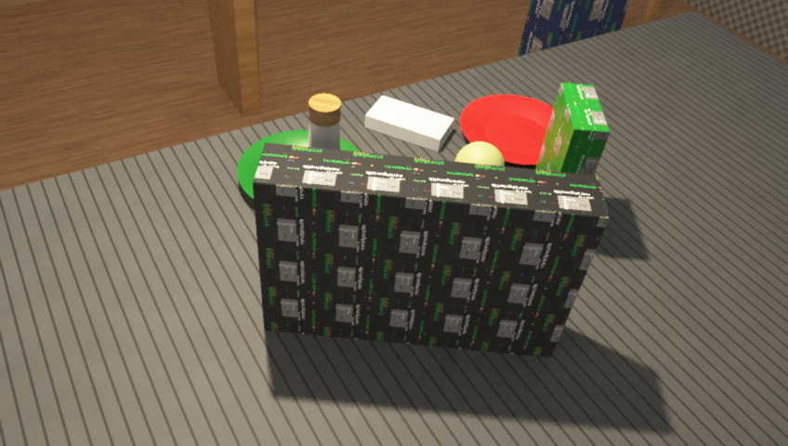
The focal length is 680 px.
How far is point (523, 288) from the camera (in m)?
0.657
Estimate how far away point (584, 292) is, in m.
0.805
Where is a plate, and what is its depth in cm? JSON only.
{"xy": [508, 125], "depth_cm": 102.9}
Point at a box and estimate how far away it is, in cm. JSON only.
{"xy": [422, 248], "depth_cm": 62.7}
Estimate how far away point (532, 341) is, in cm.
71.4
